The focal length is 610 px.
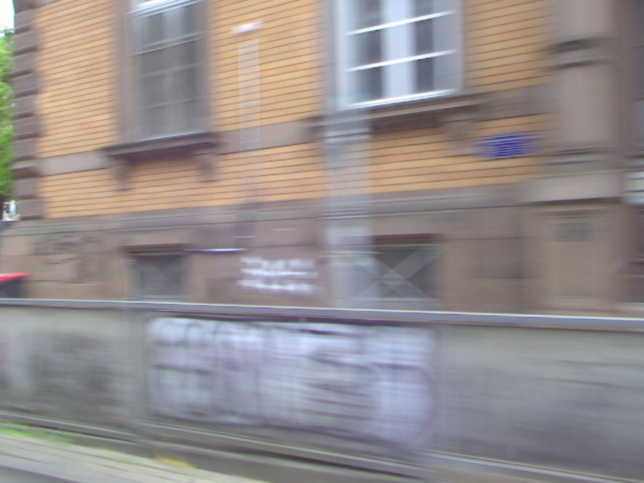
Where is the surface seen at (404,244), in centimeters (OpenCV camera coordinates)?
(81, 3, 617)

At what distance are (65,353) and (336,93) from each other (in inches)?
110

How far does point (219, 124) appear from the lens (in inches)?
287

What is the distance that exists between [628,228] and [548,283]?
4.15 ft

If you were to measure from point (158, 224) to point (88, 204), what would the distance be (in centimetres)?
146

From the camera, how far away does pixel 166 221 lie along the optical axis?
24.5 ft

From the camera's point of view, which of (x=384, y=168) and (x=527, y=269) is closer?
(x=527, y=269)

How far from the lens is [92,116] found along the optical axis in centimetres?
823

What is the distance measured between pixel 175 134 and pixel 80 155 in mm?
1502

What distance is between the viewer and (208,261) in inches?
279

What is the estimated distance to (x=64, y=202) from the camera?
846 centimetres

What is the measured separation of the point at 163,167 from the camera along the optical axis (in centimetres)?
769

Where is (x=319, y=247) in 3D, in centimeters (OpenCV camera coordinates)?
(-3, 6, 644)

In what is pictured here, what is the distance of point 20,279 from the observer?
808cm

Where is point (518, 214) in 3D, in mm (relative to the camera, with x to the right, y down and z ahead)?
(1769, -231, 5689)

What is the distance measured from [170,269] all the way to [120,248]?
724mm

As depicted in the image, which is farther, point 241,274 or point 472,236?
point 241,274

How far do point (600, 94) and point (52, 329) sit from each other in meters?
4.84

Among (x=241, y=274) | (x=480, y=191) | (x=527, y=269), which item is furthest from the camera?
(x=241, y=274)

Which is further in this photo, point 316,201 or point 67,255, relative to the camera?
point 67,255

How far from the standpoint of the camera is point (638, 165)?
593 centimetres

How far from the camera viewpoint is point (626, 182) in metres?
5.49

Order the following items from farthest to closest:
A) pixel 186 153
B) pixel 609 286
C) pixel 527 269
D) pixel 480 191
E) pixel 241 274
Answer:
pixel 186 153
pixel 241 274
pixel 480 191
pixel 527 269
pixel 609 286
